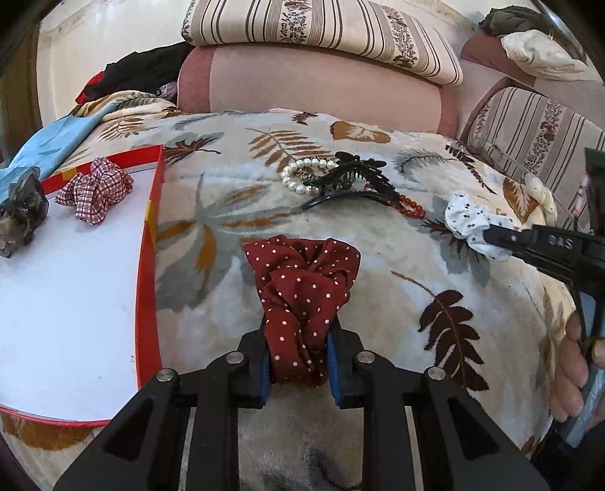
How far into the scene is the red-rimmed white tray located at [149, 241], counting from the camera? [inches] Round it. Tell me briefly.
5in.
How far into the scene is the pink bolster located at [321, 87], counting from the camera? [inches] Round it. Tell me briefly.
17in.
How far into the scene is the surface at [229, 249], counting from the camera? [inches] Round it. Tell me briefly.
6in.
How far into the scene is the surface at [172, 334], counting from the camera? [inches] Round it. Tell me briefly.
4in.
